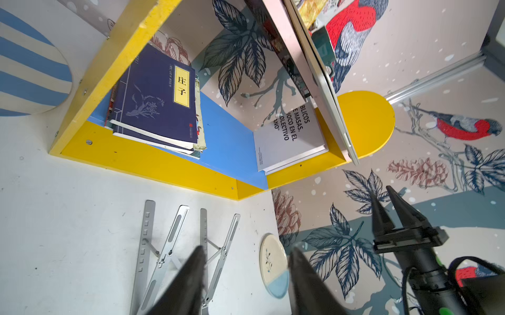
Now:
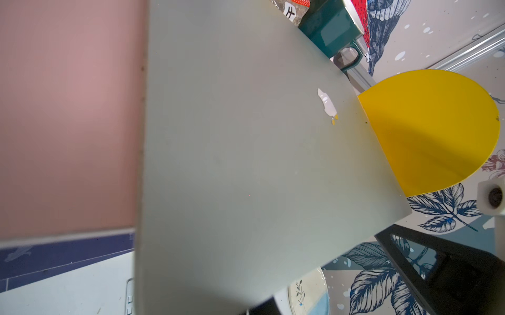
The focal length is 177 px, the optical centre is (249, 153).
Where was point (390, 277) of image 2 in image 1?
[336, 252]
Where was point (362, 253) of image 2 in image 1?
[317, 237]
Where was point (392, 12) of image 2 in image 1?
[347, 62]
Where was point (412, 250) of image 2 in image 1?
[351, 229]
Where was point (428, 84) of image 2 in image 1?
[364, 98]
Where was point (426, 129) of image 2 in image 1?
[363, 121]
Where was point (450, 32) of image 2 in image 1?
[376, 85]
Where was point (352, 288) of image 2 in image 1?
hidden
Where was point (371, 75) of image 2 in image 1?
hidden
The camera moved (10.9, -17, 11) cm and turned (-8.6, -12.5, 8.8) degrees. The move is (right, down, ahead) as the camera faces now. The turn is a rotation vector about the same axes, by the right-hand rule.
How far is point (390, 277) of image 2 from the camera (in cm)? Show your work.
In image 1: (336, 252)
Lens distortion: small, but non-square pixels can throw off triangulation
Depth by eye ≈ 57.8 cm
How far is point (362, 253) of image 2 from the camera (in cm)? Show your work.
In image 1: (317, 237)
Lens distortion: small, but non-square pixels can throw off triangulation
Depth by eye ≈ 64.9 cm
